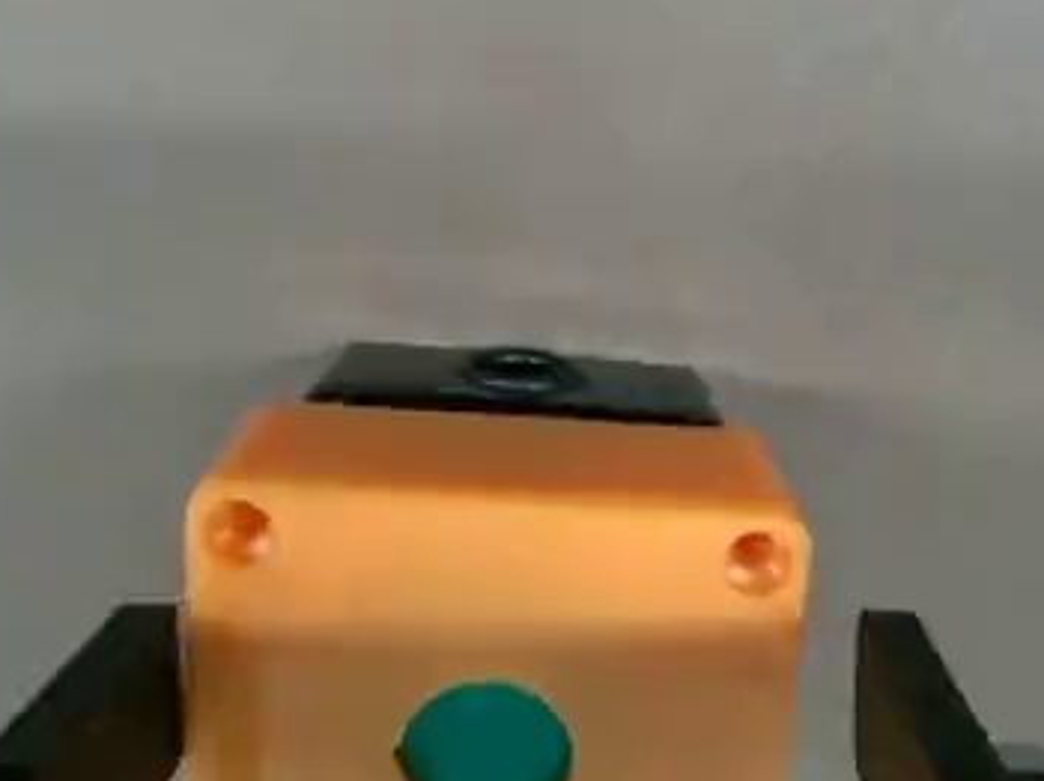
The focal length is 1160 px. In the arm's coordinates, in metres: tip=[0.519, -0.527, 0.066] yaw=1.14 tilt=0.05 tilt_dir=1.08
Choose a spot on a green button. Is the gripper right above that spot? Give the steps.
Green button: at (484, 749)
Spot straight below the gripper: (525, 626)
Gap right in the picture ~ -0.005 m
Gap up in the picture ~ -0.006 m
Picture right, in the arm's axes = (cos(yaw), sin(yaw)) = (cos(1.14), sin(1.14)) = (0.418, 0.909)
Picture up, in the arm's axes = (-sin(yaw), cos(yaw)) = (-0.909, 0.418)
Move = gap right * picture right + gap up * picture up = -0.005 * (0.418, 0.909) + (-0.006) * (-0.909, 0.418) = (0.003, -0.007) m
Goal = tip + move = (0.519, -0.527) + (0.003, -0.007) = (0.522, -0.534) m
Length of the move = sqrt(0.003**2 + (-0.007)**2) = 0.008 m
Lined up (within 0.02 m)? 0.008 < 0.02, so yes
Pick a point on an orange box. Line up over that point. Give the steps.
Orange box: at (380, 555)
Spot straight below the gripper: (525, 626)
Gap right in the picture ~ -0.017 m
Gap up in the picture ~ 0.018 m
Picture right, in the arm's axes = (cos(yaw), sin(yaw)) = (cos(1.14), sin(1.14)) = (0.418, 0.909)
Picture up, in the arm's axes = (-sin(yaw), cos(yaw)) = (-0.909, 0.418)
Move = gap right * picture right + gap up * picture up = -0.017 * (0.418, 0.909) + 0.018 * (-0.909, 0.418) = (-0.023, -0.008) m
Goal = tip + move = (0.519, -0.527) + (-0.023, -0.008) = (0.496, -0.535) m
Length of the move = sqrt((-0.023)**2 + (-0.008)**2) = 0.024 m
Lined up before moving (within 0.02 m)? 0.024 >= 0.02, so no
